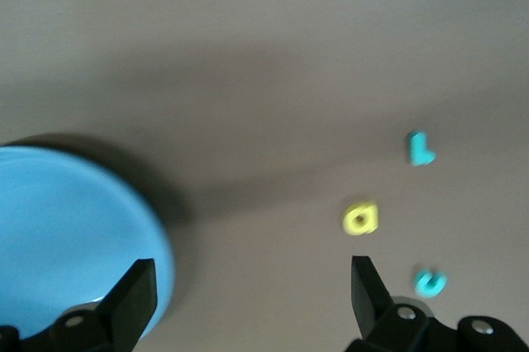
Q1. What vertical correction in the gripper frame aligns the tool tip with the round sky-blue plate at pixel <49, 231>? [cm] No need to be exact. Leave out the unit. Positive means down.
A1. 3

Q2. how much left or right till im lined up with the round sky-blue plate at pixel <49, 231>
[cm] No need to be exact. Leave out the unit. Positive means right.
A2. -17

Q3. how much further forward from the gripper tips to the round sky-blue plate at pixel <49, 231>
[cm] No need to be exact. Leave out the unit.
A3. 12

